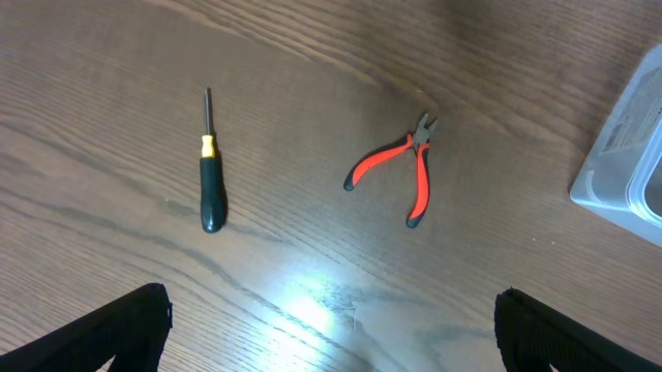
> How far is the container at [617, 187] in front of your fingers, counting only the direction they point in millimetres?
Approximately 151 millimetres
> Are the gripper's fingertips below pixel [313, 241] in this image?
Yes
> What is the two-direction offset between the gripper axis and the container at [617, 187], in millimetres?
Right 211 millimetres; down 37 millimetres
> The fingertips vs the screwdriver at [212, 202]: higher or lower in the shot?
Lower
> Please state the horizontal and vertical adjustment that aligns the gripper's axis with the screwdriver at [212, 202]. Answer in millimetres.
Left 121 millimetres; down 90 millimetres
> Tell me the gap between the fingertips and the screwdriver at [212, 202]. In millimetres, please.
Approximately 270 millimetres
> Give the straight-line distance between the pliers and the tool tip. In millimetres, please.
Approximately 257 millimetres
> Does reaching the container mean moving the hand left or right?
Right
